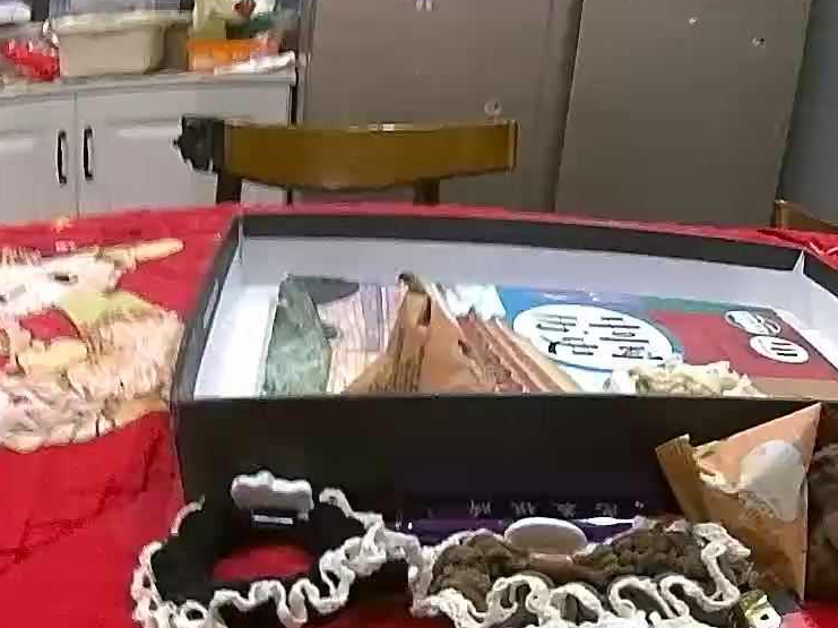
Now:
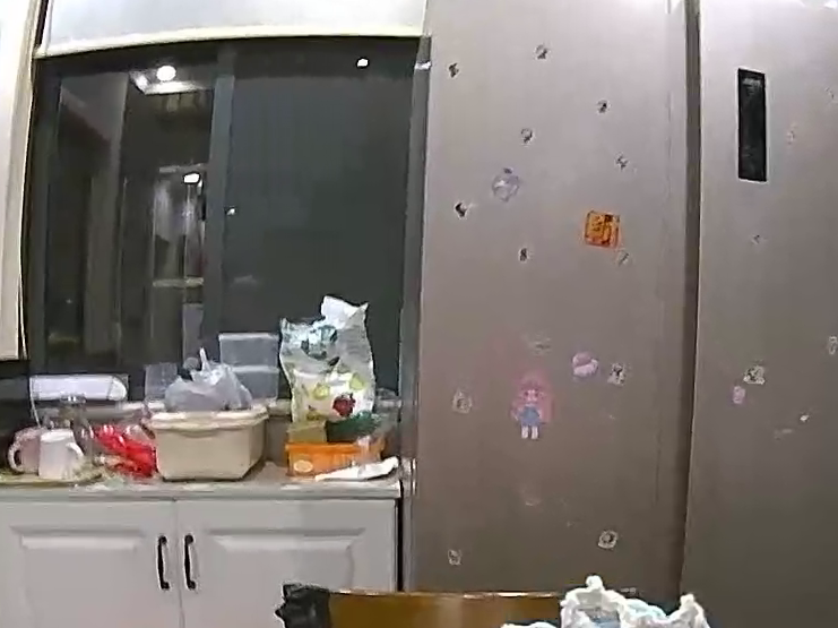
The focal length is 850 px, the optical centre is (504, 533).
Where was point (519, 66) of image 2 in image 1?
out of view
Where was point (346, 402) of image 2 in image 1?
[247, 4]
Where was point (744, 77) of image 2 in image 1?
out of view
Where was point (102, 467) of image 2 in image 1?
[6, 77]
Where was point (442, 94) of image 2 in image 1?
out of view
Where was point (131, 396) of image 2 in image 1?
[36, 17]
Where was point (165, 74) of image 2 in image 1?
out of view
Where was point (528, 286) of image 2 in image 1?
out of view
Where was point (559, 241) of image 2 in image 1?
out of view
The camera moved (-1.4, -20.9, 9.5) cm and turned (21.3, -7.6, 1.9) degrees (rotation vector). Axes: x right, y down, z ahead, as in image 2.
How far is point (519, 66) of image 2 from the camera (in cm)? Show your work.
Same point in image 1: out of view, so can't triangulate
Depth ≈ 120.4 cm
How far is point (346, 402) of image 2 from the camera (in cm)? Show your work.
Same point in image 1: (247, 4)
Lens distortion: too large to triangulate
Depth ≈ 181.9 cm
